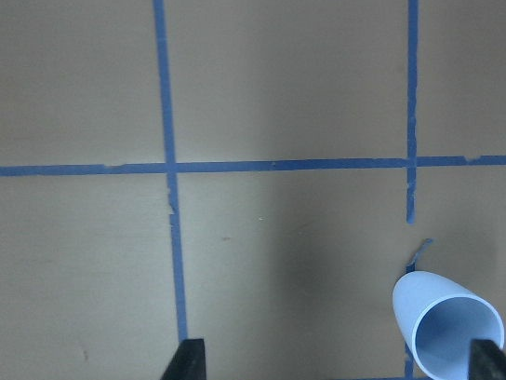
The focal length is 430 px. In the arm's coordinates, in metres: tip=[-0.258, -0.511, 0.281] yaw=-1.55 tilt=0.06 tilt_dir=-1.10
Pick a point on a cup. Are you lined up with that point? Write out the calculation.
Cup: pixel (441, 316)
Where the gripper would land: (299, 226)
Error right in the image: about 0.143 m
Error up in the image: about -0.093 m
Image right, in the arm's axes = (cos(yaw), sin(yaw)) = (cos(-1.55), sin(-1.55)) = (0.021, -1.000)
Image up, in the arm's axes = (-sin(yaw), cos(yaw)) = (1.000, 0.021)
Move = error right * image right + error up * image up = 0.143 * (0.021, -1.000) + (-0.093) * (1.000, 0.021) = (-0.090, -0.145) m
Goal = tip + move = (-0.258, -0.511) + (-0.090, -0.145) = (-0.348, -0.656) m
Distance to move = sqrt((-0.090)^2 + (-0.145)^2) = 0.171 m
Lined up (within 0.02 m)? 0.171 >= 0.02, so no
